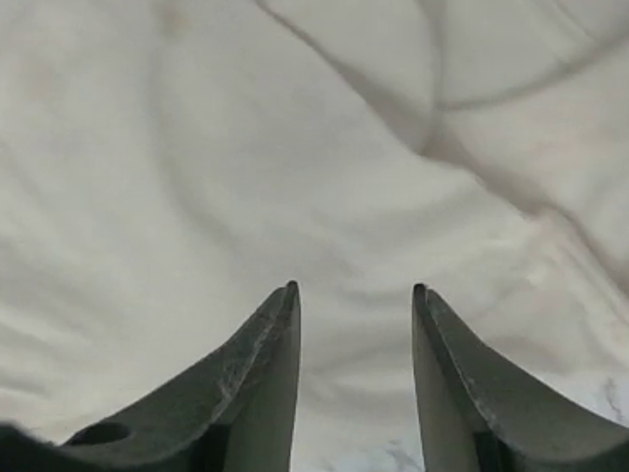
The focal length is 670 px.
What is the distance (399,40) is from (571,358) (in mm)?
127

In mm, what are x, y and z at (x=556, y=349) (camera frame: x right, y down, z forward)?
(87, 41, 236)

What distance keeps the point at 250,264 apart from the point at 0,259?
0.106 m

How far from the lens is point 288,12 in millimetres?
217

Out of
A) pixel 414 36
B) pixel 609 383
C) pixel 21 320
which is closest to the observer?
pixel 414 36

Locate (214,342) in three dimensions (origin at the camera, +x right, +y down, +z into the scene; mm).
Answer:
(-39, 42, 269)

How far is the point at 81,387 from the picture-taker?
29.3cm

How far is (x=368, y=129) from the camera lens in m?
0.224

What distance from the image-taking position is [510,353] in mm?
240

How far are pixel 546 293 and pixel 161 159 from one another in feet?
0.476

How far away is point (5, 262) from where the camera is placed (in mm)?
278

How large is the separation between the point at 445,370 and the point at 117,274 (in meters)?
0.195

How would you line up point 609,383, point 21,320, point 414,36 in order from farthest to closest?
point 21,320, point 609,383, point 414,36

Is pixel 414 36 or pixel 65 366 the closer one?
pixel 414 36

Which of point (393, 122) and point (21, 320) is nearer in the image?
point (393, 122)

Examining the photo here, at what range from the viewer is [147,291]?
267mm

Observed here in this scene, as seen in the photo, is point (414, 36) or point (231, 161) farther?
point (231, 161)

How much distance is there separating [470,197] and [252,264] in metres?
0.084

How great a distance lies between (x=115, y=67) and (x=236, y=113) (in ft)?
0.152

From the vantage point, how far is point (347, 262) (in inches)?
9.56

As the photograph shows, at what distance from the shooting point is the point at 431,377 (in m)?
0.113

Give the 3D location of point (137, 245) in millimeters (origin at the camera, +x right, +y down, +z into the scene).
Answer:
(-67, 3, 261)

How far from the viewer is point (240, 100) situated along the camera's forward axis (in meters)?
0.231
